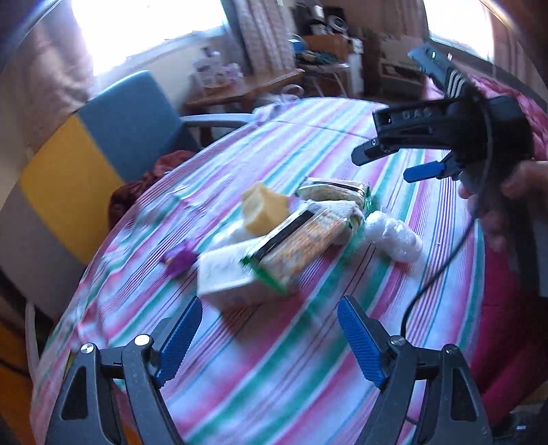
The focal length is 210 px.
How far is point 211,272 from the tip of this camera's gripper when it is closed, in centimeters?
10.0

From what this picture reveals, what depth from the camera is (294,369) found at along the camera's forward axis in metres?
0.177

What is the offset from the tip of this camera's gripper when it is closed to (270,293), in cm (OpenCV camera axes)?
(0.1, 2.0, 7.9)

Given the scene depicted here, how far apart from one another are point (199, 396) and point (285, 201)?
0.887 ft

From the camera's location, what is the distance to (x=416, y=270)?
19.9 cm

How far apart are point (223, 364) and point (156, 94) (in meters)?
0.999

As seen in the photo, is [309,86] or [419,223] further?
[309,86]

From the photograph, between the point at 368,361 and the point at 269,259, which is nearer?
the point at 368,361

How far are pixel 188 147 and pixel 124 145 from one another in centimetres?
30.3

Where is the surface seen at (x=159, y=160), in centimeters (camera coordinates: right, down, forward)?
(-38.7, -27.9, 63.2)

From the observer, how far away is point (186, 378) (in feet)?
0.615

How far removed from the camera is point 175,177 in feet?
1.399

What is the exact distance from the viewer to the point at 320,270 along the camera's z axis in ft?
0.775

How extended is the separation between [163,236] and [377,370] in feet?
1.180

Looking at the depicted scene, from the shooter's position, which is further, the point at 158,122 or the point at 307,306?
the point at 158,122

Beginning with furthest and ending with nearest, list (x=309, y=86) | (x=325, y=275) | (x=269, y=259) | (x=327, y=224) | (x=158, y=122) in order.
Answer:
(x=309, y=86), (x=158, y=122), (x=325, y=275), (x=327, y=224), (x=269, y=259)

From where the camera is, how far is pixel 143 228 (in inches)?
14.20

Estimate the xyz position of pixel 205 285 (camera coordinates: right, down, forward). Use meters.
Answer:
(-0.064, 0.047, 0.202)

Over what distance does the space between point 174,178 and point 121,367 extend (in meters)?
0.441

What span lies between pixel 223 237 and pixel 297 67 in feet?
5.608

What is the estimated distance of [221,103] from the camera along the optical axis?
809 mm

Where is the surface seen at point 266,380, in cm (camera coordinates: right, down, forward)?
(-0.2, 14.0, 17.5)

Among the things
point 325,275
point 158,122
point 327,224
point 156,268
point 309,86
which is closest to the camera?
point 327,224

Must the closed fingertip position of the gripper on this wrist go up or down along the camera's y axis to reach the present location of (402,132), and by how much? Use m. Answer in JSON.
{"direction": "up", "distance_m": 0.107}

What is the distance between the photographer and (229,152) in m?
0.455

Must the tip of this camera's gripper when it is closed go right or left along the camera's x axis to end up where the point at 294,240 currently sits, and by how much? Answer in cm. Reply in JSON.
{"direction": "right", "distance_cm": 2.2}

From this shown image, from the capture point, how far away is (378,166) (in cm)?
32.0
